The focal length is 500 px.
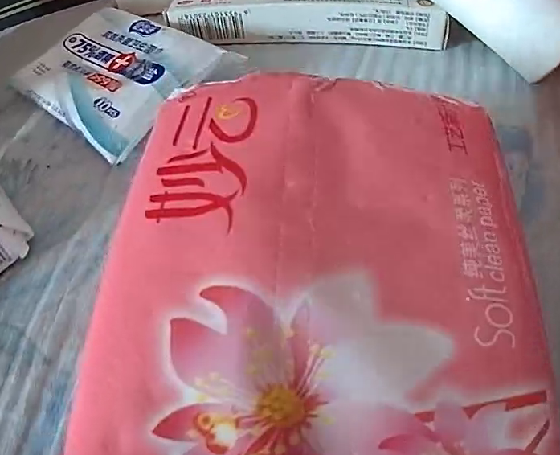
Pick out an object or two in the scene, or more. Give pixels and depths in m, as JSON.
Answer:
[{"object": "big flowered tissue pack", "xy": [316, 338], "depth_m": 0.077}, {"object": "blue wipes packet", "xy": [123, 76], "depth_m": 0.203}]

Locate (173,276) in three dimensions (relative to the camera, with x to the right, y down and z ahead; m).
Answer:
(-0.019, 0.008, 0.084)

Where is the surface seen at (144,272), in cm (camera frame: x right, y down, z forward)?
(-2.4, 0.8, 8.5)

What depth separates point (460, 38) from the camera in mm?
224

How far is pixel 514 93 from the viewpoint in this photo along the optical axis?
0.642ft

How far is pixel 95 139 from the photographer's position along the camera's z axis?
188mm

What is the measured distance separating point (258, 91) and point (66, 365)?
99mm

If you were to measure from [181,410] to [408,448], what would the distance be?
35 millimetres

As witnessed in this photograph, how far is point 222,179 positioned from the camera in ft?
0.32

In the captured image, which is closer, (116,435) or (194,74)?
(116,435)

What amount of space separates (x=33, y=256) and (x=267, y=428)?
135 millimetres

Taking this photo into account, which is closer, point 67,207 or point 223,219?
point 223,219

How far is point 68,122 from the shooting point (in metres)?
0.20

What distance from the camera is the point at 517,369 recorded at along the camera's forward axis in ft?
0.24

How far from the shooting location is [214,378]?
0.240 ft

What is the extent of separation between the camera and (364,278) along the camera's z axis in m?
0.08

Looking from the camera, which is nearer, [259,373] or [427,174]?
[259,373]

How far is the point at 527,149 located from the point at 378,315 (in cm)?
13.3
